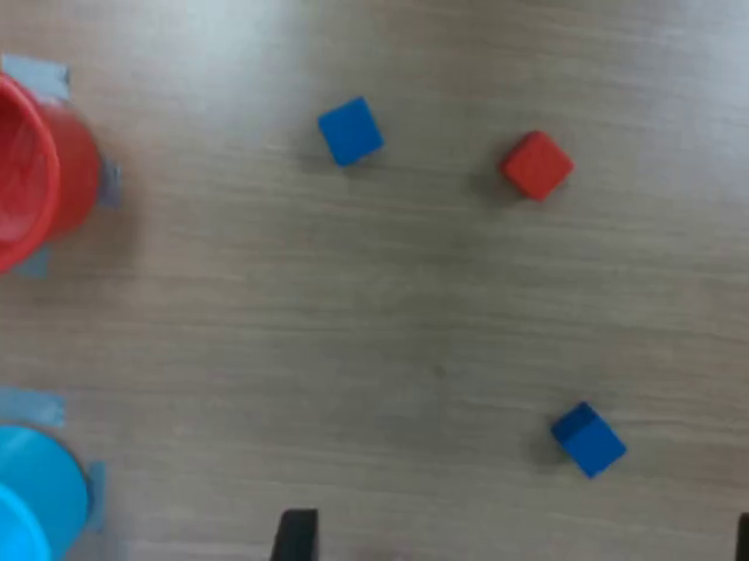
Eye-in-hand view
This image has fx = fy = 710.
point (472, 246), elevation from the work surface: 0 mm.
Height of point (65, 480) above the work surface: 27 mm.
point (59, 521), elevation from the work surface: 50 mm.
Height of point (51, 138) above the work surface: 75 mm.
